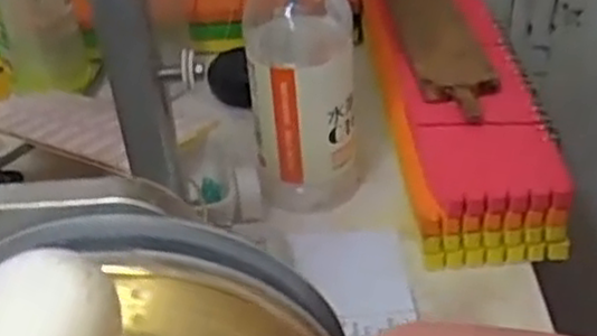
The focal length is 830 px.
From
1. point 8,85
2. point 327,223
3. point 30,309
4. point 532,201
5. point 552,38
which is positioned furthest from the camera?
point 552,38

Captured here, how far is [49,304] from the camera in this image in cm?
12.9

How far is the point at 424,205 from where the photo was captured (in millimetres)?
466

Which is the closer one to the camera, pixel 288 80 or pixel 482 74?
pixel 288 80

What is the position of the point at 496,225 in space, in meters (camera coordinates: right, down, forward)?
(0.107, 0.031, 0.460)

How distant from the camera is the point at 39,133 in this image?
1.680ft

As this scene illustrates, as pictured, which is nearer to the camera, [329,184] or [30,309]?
[30,309]

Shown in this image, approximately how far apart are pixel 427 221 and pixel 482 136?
0.209ft

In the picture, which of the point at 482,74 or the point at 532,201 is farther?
the point at 482,74

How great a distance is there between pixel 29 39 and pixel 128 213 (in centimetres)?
41.2

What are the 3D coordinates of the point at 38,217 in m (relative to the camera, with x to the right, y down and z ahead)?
(-0.068, 0.013, 0.214)

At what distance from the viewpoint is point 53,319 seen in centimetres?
12.7

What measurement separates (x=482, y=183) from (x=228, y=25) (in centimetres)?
26.5

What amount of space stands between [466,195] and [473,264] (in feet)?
0.165

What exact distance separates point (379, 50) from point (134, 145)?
0.200 meters

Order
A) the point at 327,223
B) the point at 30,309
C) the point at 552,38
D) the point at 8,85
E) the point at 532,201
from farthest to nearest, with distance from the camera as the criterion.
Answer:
the point at 552,38 → the point at 8,85 → the point at 327,223 → the point at 532,201 → the point at 30,309

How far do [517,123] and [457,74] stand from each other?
4.7 cm

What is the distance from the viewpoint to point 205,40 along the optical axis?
643 mm

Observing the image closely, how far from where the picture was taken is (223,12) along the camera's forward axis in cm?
63.8

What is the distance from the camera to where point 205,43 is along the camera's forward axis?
64.5cm

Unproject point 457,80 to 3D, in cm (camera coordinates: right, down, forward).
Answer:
(9.6, -5.3, 51.3)

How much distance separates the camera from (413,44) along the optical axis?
530mm

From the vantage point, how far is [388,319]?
0.444 metres
